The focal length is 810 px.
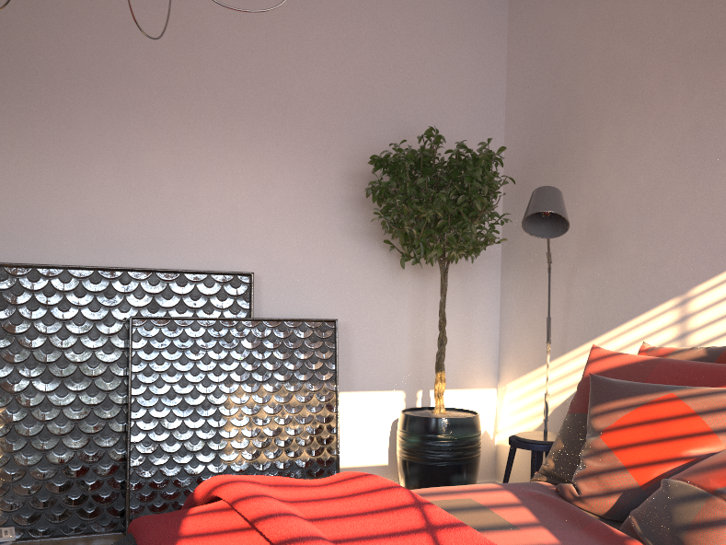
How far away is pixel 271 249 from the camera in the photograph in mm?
4277

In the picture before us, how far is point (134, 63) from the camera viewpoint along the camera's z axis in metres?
4.05

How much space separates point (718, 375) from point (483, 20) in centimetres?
284

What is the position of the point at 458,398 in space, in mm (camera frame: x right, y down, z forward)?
(552, 724, 4658)

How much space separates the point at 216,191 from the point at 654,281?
7.13 feet

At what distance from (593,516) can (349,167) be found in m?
2.56

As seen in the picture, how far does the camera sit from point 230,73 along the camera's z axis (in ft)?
13.8

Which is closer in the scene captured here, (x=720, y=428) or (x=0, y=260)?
(x=720, y=428)

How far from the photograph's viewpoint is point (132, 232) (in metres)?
4.03

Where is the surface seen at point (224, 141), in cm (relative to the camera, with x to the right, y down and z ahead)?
(-70, -66, 420)

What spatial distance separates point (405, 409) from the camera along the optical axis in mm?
4304

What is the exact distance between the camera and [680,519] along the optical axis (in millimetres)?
1835

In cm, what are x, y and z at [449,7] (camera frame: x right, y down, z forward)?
(50, -151, 468)

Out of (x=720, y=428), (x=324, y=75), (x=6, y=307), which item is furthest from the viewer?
(x=324, y=75)

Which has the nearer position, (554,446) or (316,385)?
(554,446)

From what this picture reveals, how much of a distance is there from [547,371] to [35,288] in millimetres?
2409

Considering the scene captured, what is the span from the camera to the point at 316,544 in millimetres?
1594

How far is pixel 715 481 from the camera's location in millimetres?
1841

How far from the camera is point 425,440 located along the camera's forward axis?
158 inches

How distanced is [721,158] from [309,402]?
2.23m

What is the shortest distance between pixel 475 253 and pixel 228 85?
1519 millimetres

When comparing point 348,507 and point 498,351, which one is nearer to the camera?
point 348,507

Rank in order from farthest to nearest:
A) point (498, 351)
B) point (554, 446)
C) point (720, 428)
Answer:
point (498, 351), point (554, 446), point (720, 428)
